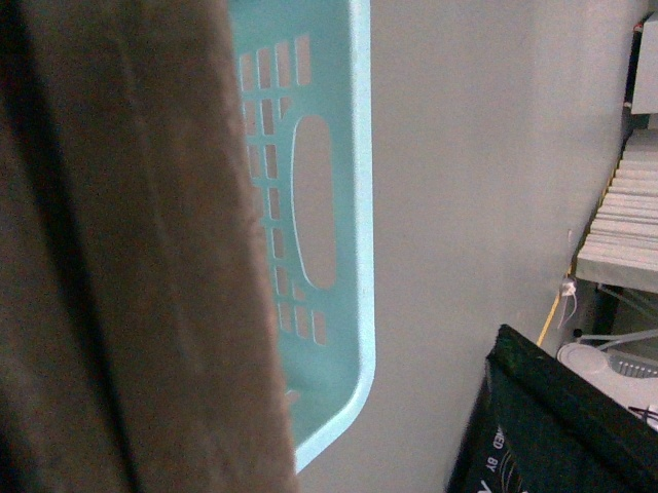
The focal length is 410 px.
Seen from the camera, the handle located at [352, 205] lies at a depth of 223 mm.
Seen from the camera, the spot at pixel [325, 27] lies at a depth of 195 mm.
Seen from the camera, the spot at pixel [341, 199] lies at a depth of 227 mm.
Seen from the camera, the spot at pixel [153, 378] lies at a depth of 71 mm.
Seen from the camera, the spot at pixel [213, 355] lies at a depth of 77 mm.
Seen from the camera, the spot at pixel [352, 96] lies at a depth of 200 mm.
